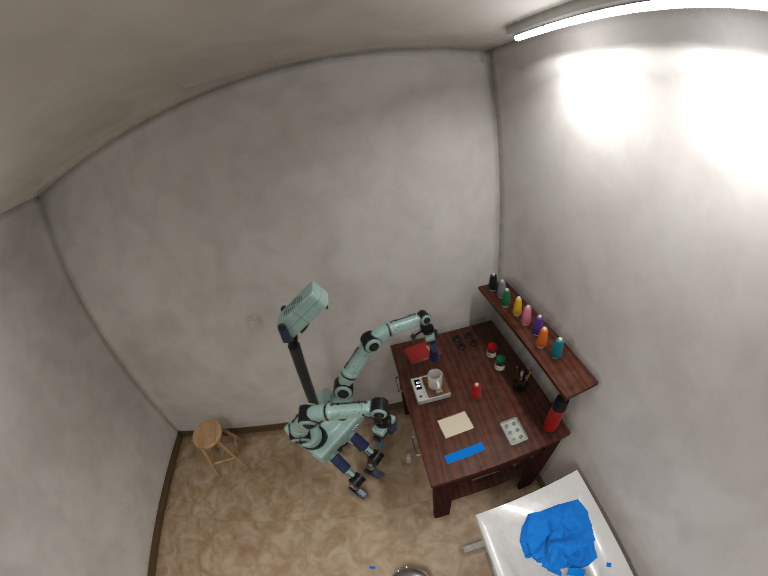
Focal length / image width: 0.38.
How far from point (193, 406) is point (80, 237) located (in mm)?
1690

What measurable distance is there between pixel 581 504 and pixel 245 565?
217.5 centimetres

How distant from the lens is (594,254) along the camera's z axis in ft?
3.174

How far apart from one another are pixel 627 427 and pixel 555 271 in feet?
2.645

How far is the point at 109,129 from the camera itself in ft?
2.770

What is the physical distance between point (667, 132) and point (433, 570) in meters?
2.406

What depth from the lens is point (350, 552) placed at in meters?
1.407

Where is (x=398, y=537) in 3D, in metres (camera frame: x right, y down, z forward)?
(0.097, 1.670, 1.481)

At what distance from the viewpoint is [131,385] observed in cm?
180.8

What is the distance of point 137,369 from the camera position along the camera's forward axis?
1.811 m

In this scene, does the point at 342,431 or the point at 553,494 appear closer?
the point at 553,494

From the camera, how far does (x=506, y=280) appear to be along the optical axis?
5.938ft

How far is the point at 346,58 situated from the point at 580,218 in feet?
4.278

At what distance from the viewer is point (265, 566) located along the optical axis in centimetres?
128.5

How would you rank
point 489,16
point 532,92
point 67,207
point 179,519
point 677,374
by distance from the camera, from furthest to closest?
1. point 179,519
2. point 67,207
3. point 532,92
4. point 489,16
5. point 677,374

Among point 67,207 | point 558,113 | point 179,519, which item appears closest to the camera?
point 558,113

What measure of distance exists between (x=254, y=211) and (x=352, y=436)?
1432 millimetres

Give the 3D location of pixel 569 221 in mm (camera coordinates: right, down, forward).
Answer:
(800, -287, 1079)

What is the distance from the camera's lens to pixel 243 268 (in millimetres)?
1594

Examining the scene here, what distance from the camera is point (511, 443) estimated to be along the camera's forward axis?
1239 mm

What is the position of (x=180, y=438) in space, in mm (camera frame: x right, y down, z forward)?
(-2074, 1534, 2234)

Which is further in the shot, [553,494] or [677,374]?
[553,494]

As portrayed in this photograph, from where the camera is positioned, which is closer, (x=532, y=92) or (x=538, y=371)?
(x=532, y=92)
